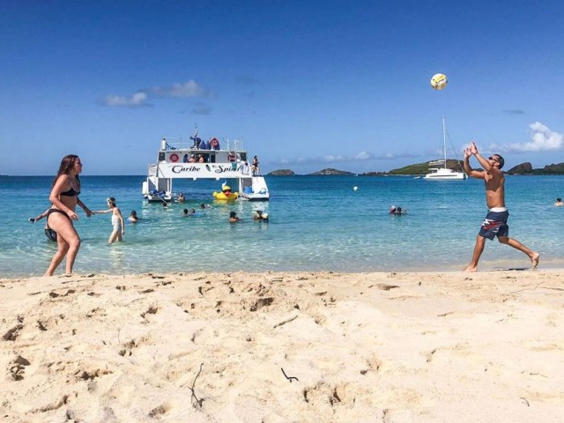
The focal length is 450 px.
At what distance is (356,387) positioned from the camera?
289 cm

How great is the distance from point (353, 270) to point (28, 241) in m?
9.31

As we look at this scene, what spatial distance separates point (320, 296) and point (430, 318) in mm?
1256

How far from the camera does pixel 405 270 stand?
8.78 meters

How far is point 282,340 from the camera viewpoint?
3.70 m

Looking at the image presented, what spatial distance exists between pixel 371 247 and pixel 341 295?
6.76m

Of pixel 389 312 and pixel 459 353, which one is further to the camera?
pixel 389 312

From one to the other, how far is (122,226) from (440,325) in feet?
34.8

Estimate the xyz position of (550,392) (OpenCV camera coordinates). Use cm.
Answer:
(166, 112, 274)

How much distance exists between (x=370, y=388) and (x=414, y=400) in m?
0.29

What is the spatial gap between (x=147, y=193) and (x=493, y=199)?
24.6 metres

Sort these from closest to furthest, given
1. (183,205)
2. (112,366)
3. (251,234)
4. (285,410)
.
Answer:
(285,410) < (112,366) < (251,234) < (183,205)

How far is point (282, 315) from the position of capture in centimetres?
434

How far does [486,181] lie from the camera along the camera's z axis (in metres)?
7.11

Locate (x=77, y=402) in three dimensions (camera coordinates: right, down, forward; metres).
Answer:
(-1.24, 1.16, 2.75)

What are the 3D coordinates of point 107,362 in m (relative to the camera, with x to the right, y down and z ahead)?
(-1.25, 1.09, 3.25)

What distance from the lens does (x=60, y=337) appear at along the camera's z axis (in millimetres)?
3732

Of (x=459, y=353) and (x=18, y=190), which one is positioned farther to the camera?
(x=18, y=190)

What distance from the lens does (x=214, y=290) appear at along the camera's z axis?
5139 mm

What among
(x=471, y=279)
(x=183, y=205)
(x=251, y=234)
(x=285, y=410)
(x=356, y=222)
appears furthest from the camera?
(x=183, y=205)

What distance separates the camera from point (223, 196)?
2958 cm

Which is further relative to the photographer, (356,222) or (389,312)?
(356,222)

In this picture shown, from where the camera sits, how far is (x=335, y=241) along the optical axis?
12738mm
